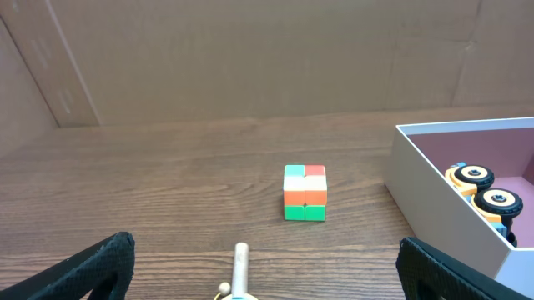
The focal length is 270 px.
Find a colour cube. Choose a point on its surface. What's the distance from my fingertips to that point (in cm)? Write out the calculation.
Where the fingertips would meet: pixel (265, 246), depth ≈ 9.5 cm
Colour cube: pixel (304, 177), depth ≈ 32.0 cm
Ahead = object depth - fingertip depth = 32.0 - 9.5 = 22.5 cm
Right of the fingertips ≈ 4.4 cm
Down from the fingertips ≈ -0.2 cm
Distance = √(ahead² + right² + down²) = √(22.5² + 4.4² + (-0.2)²) = 22.9 cm
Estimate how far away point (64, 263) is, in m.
0.07
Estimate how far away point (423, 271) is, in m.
0.08
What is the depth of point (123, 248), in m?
0.09
